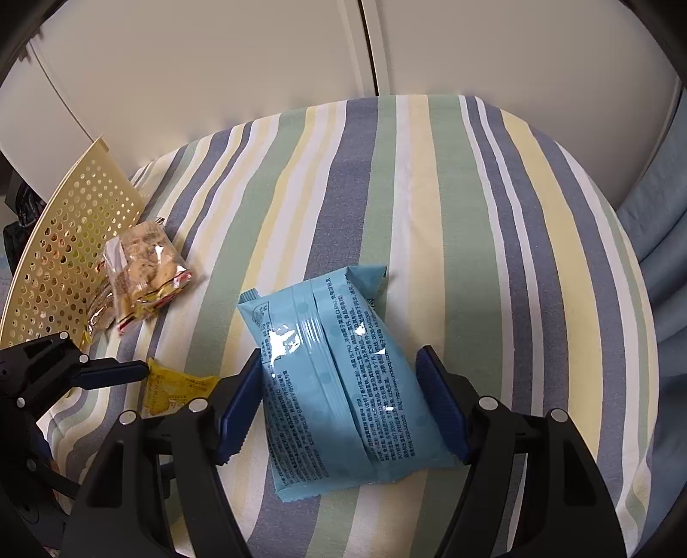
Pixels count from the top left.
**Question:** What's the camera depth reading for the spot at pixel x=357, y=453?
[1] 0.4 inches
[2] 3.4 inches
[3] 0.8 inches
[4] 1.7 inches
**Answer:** 2

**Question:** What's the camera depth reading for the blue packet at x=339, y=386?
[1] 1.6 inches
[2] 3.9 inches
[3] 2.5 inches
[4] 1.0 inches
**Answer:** 2

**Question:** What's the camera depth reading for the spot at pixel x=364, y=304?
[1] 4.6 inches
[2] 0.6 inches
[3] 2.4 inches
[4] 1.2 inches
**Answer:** 1

